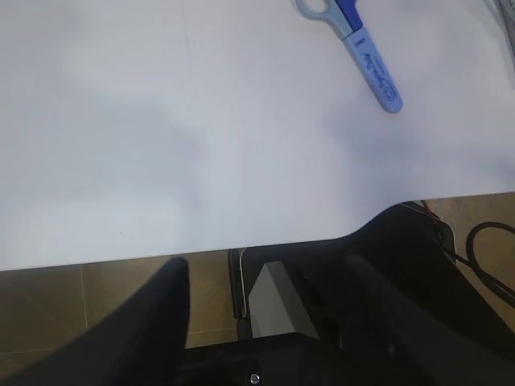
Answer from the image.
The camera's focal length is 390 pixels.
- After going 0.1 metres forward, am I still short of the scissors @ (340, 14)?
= yep
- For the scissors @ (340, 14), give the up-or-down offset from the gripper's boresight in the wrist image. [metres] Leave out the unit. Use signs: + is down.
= -0.08
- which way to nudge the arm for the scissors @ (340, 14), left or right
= right
